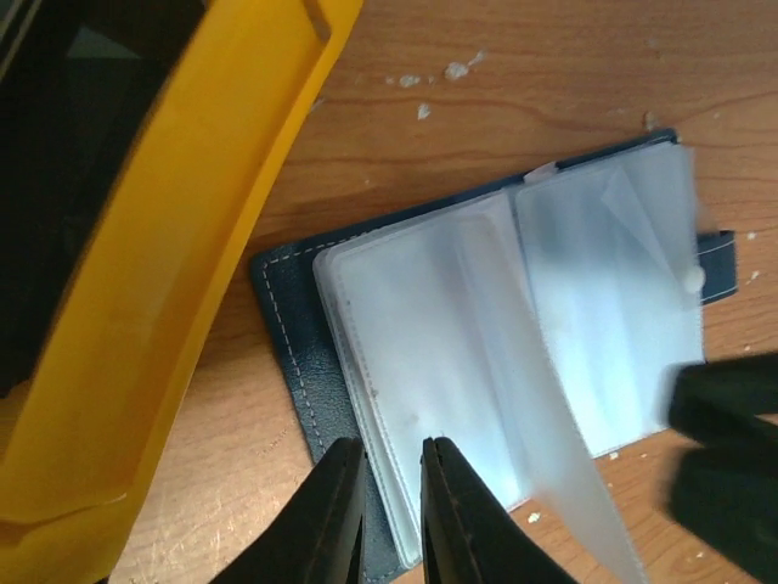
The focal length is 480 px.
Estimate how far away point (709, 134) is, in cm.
18.4
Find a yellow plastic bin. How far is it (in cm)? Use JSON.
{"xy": [88, 425], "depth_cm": 6.9}
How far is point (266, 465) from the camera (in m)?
0.12
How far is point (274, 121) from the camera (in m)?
0.08
